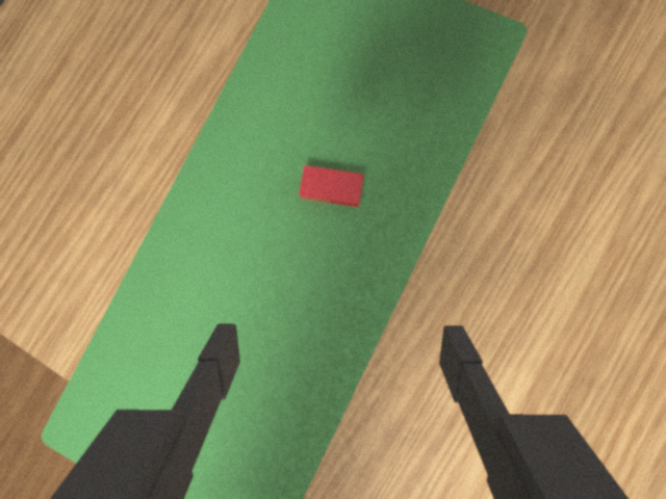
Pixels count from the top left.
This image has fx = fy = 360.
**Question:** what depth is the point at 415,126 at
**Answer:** around 0.384 m

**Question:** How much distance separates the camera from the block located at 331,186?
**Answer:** around 0.366 m

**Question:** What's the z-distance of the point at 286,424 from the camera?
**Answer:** around 0.365 m

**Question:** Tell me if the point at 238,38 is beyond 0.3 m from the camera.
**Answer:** yes

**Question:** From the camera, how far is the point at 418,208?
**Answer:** around 0.376 m

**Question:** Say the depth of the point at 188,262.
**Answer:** around 0.389 m

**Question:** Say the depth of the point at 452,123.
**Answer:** around 0.382 m

